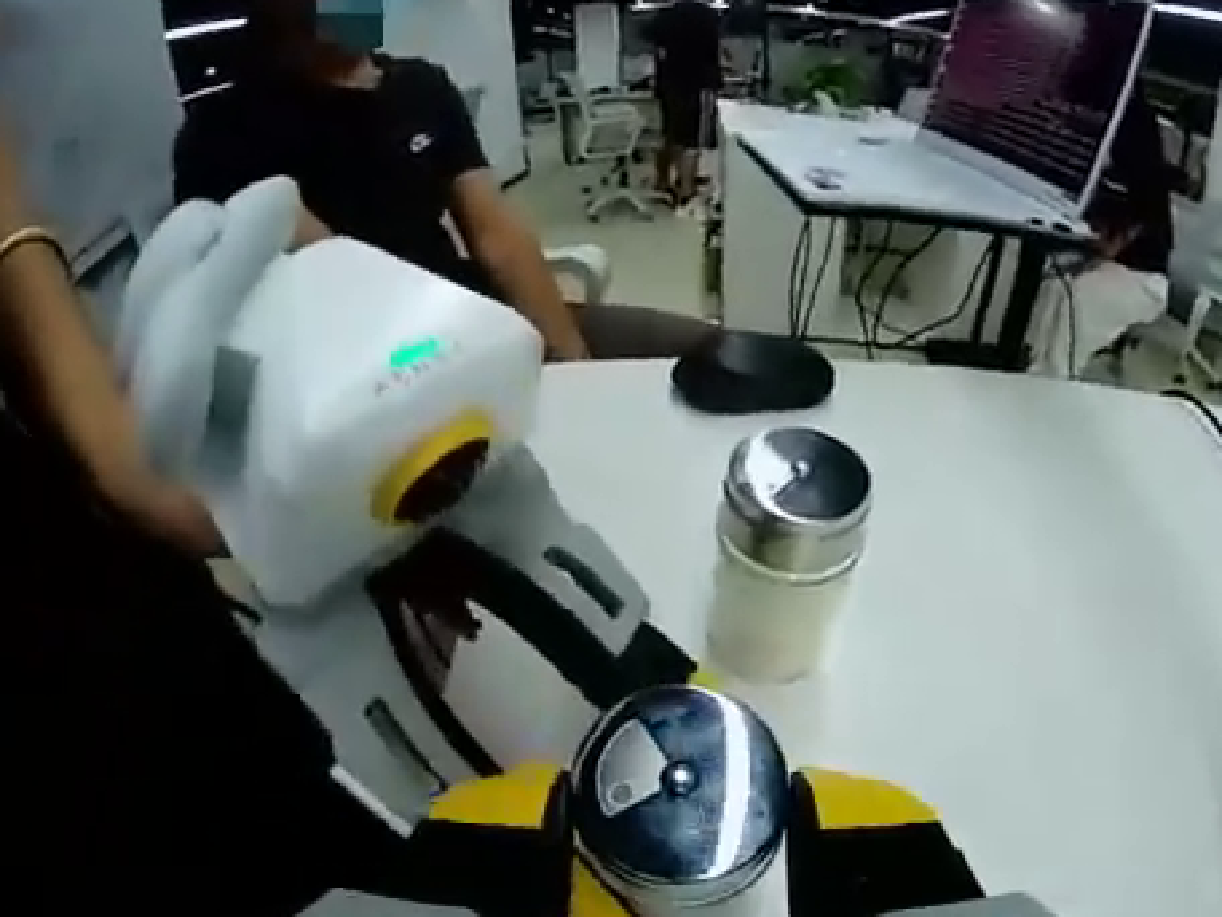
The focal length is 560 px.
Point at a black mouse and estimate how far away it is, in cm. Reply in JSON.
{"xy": [743, 374], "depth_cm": 33.5}
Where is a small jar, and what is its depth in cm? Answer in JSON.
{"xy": [797, 489], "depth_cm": 15.8}
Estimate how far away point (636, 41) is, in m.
3.53
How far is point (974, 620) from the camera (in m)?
0.23
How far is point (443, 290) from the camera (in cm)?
8.5
